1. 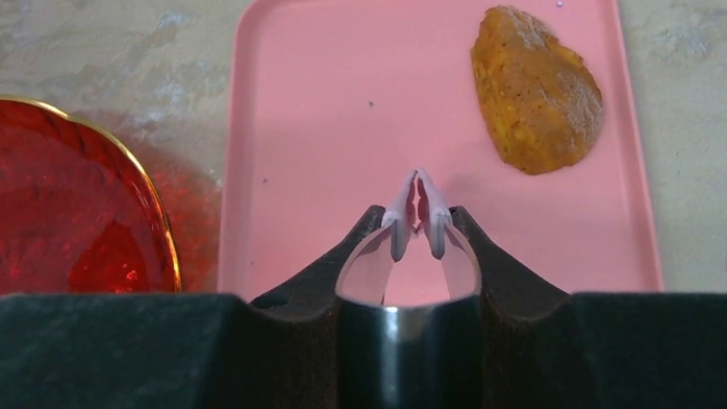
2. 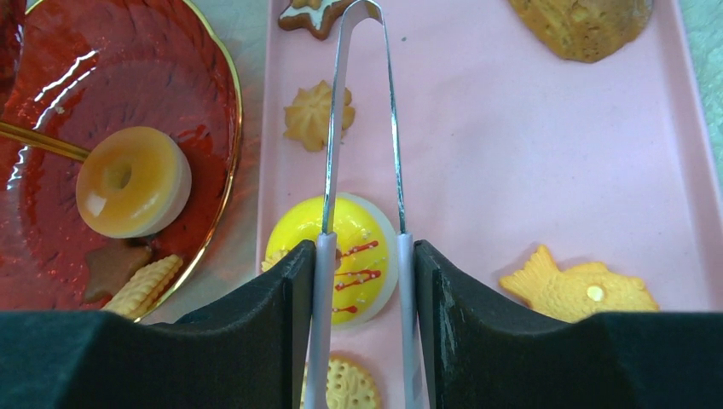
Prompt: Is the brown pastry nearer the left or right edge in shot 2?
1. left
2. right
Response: 2

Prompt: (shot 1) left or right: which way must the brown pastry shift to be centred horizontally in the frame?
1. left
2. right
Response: 1

